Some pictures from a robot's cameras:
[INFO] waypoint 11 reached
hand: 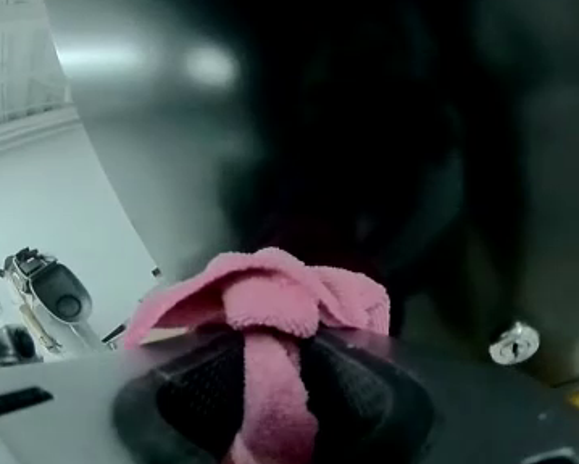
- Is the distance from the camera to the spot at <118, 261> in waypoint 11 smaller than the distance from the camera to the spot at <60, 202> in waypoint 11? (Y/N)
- N.
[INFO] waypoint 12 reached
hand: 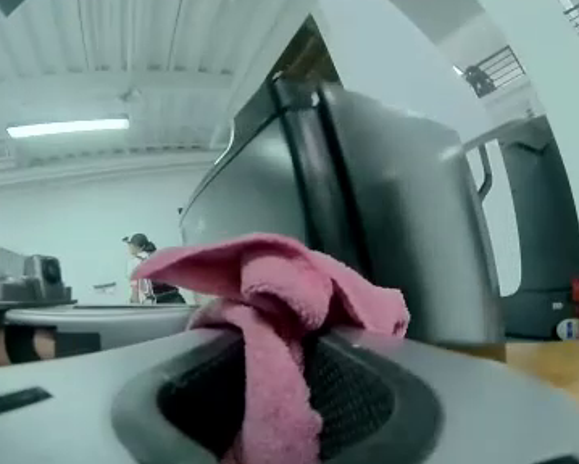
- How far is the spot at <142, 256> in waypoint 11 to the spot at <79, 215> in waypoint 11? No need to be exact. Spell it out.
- Ninety-seven centimetres.
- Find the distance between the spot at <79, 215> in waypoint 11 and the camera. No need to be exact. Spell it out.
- Two hundred thirty-five centimetres.
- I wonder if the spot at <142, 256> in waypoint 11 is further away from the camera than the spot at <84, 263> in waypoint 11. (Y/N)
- Y.
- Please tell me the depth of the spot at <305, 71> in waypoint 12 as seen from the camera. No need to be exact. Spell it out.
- Two hundred eighteen centimetres.
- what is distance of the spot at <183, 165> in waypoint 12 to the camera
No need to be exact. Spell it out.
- Three hundred forty-three centimetres.
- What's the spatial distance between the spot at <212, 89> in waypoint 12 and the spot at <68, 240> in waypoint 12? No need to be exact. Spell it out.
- Two hundred sixty-eight centimetres.
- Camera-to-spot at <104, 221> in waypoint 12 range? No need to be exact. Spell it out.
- Two hundred seventy-eight centimetres.
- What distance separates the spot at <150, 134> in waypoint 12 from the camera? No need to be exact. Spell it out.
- Two hundred eighty-three centimetres.
